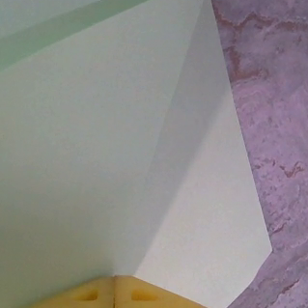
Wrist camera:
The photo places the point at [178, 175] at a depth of 10.0cm.
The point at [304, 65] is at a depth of 14.3cm.
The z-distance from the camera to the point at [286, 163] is 14.3cm.
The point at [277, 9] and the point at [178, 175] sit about 6.8cm from each other.
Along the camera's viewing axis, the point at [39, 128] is 7.2cm out.
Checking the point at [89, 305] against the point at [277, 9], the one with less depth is the point at [89, 305].
